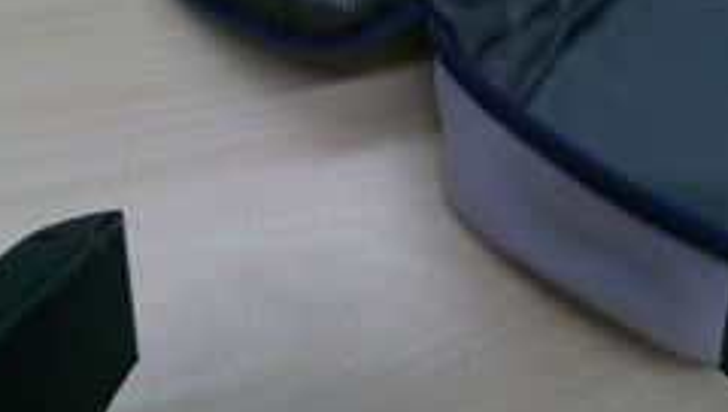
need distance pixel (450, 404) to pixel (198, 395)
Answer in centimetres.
5.8 cm.
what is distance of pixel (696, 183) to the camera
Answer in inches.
7.1 in.
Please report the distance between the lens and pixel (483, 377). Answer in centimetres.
15.6 cm.
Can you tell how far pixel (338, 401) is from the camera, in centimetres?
15.1 cm.
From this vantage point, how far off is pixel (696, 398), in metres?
0.156 m.
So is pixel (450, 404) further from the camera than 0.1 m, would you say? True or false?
True.
